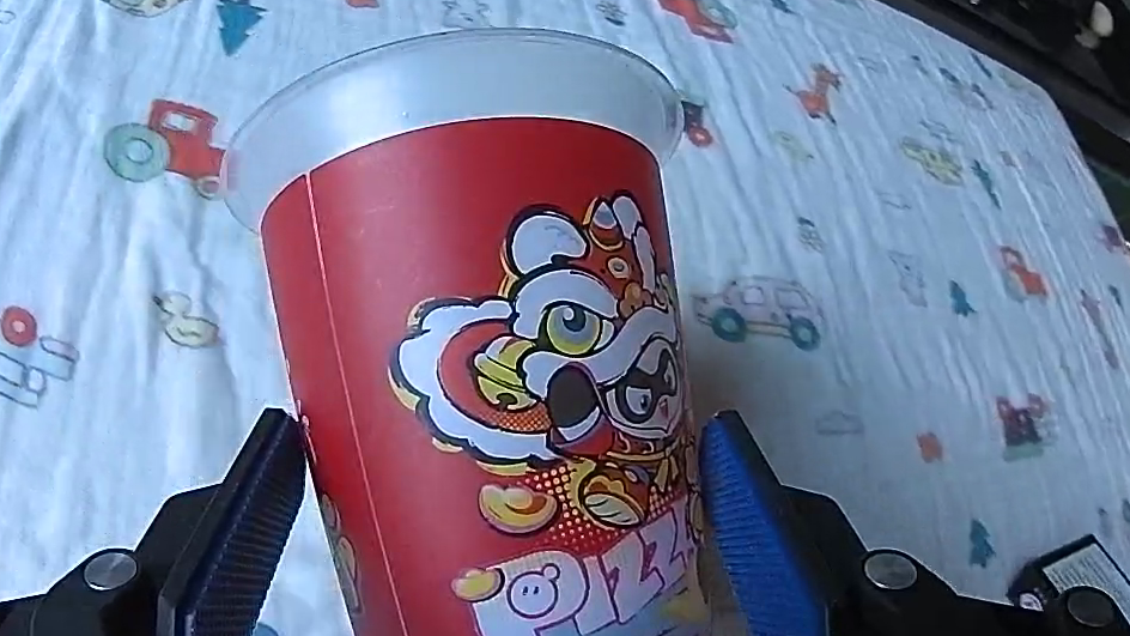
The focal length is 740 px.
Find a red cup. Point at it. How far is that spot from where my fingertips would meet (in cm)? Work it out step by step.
Where the fingertips would meet: at (502, 426), depth ≈ 13.1 cm
Red cup: at (453, 203), depth ≈ 10.2 cm
Forward = object depth − fingertip depth = 10.2 − 13.1 = -2.9 cm
Right of the fingertips ≈ -0.7 cm
Down from the fingertips ≈ -3.9 cm
Total distance = √(forward² + right² + down²) = √((-2.9)² + (-0.7)² + (-3.9)²) = 4.9 cm
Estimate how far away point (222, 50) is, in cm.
23.3
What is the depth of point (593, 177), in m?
0.109
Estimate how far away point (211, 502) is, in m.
0.086
